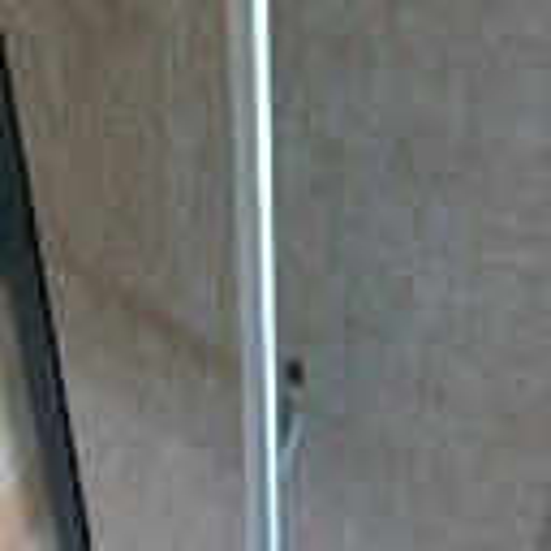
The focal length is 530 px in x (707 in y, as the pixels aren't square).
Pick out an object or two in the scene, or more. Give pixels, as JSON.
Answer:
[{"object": "drawer", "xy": [411, 260]}]

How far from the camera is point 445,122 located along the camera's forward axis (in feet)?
0.47

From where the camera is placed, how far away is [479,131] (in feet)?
0.46

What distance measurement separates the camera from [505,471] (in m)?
0.17

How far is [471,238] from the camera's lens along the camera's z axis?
0.487 ft

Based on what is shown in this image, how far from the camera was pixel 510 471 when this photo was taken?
16.6 centimetres
